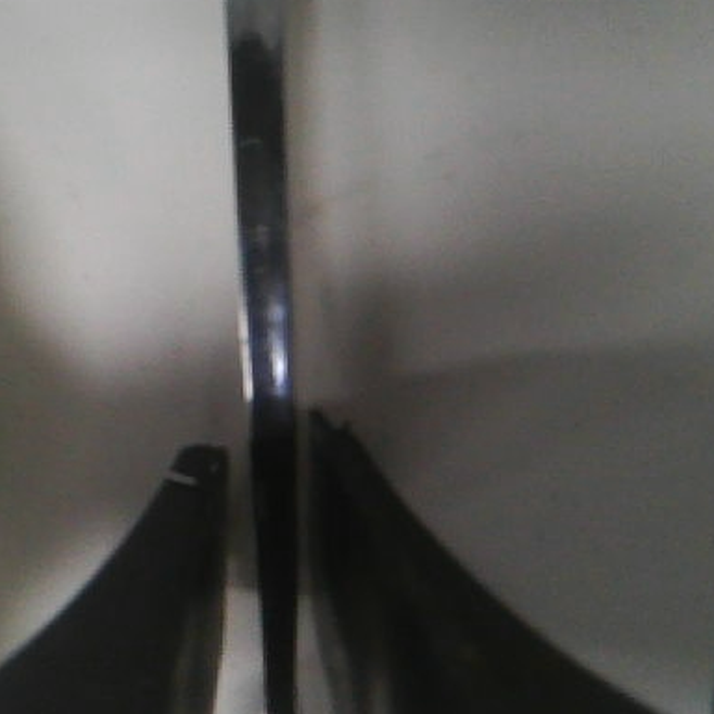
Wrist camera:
jaw alignment to the slim shiny metal utensil at x=266, y=149: left 0.2 cm, up 4.3 cm
the slim shiny metal utensil at x=266, y=149 z distance from camera: 11.8 cm
